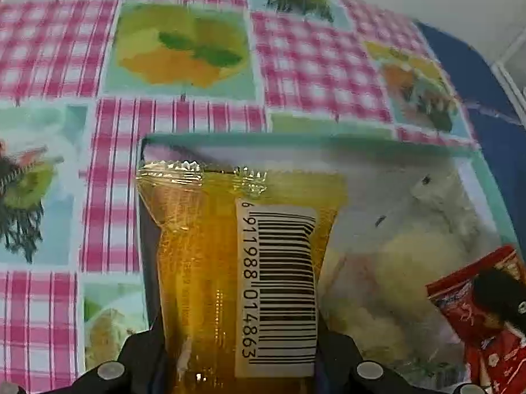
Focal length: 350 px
In the image, the white label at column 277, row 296 is, relative to the red packet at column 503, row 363, on the left.
Pushing the red packet to the white label moves it, in depth from the camera, closer
Sliding the white label over to the red packet would move it in the image in this vertical direction: down.
